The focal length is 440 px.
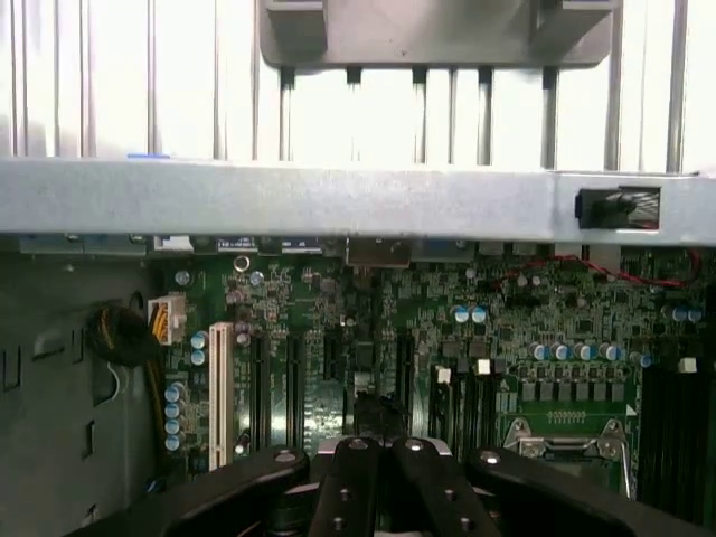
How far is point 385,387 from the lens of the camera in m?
0.25

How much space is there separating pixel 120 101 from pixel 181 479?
0.22 meters

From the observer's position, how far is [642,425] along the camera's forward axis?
0.831 ft

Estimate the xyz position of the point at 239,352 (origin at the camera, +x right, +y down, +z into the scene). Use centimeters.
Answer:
(-6.6, 4.5, 24.7)

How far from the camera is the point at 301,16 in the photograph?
0.739 feet

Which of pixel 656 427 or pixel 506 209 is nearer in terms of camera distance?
pixel 506 209

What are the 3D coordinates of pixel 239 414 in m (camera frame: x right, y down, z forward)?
(-0.066, 0.080, 0.249)

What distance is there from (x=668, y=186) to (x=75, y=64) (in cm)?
30.6

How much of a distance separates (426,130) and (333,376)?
156 mm

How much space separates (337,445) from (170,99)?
0.24m

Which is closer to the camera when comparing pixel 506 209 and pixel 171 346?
pixel 506 209

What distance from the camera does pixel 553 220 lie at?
0.10 meters

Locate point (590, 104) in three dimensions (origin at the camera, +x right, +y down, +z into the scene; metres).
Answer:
(0.143, -0.104, 0.268)

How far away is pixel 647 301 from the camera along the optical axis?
25.2 centimetres

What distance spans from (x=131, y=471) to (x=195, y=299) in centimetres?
9.4

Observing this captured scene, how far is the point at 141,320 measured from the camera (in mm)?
215

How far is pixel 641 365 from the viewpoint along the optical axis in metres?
0.25

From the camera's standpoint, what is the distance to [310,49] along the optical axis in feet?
0.84

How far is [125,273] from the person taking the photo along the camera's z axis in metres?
0.22
